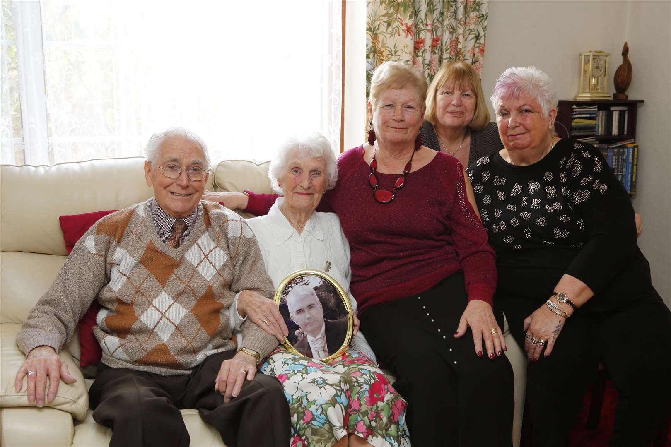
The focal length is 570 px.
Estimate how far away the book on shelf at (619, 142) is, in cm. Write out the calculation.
Endpoints: (608, 146), (635, 140)
Real size ≈ 17.8 cm
Apparent size = √((635 - 608)² + (146 - 140)²) = 28 px
Depth = focal length · real size / apparent size = 570 · 17.8 / 28 = 362.4 cm
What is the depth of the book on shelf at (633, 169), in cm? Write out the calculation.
Endpoints: (635, 143), (632, 194)
Real size ≈ 33.0 cm
Apparent size = √((635 - 632)² + (194 - 143)²) = 51 px
Depth = focal length · real size / apparent size = 570 · 33.0 / 51 = 368.8 cm
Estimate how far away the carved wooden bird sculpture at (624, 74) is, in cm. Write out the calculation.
Endpoints: (627, 42), (616, 99)
Real size ≈ 36.7 cm
Apparent size = √((627 - 616)² + (99 - 42)²) = 58 px
Depth = focal length · real size / apparent size = 570 · 36.7 / 58 = 360.7 cm
